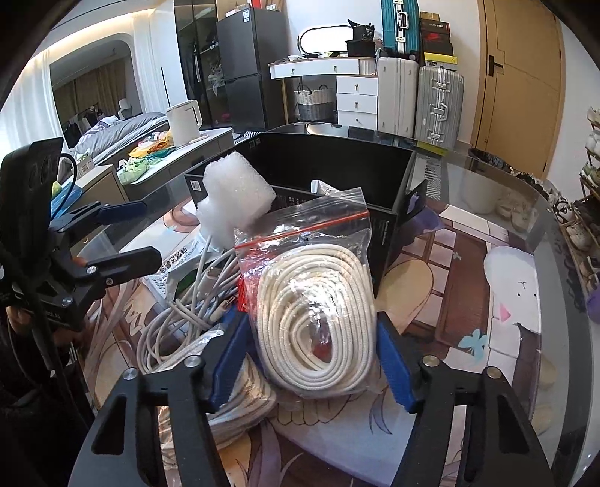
> What is the depth value of the black box at (330, 169)? If it isn't there, say "none".
around 23.5 cm
> In terms of depth, which comes first from the camera: the spot at pixel (212, 211) or the spot at pixel (503, 182)?
the spot at pixel (212, 211)
